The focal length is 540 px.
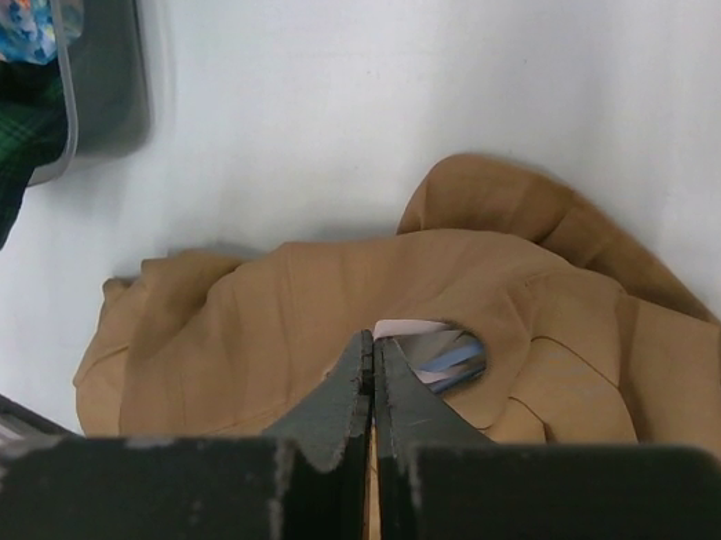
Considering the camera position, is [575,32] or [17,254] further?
[17,254]

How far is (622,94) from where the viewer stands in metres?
0.268

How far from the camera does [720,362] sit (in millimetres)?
249

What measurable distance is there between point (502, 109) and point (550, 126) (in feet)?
0.095

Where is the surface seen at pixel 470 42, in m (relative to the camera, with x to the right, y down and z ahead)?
(0.063, -0.130, 0.306)

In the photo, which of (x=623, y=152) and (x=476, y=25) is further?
(x=476, y=25)

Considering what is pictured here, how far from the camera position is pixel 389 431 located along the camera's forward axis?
80 millimetres

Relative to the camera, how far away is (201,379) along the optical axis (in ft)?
1.051

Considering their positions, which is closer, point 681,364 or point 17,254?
point 681,364

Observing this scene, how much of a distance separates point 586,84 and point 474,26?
7.2cm

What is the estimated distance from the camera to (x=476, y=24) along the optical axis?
30.4 cm

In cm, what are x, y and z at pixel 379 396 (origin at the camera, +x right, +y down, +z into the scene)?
(0.4, 2.3, 9.8)

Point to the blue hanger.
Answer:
(454, 358)

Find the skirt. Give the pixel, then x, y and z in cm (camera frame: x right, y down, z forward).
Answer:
(248,331), at (-6.7, 3.7, 32.7)

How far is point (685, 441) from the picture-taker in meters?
0.237

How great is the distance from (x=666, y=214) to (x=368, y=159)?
0.177 meters

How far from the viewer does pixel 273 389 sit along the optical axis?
307 mm

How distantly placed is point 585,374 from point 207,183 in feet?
1.034

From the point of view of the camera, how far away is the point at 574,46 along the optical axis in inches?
10.91
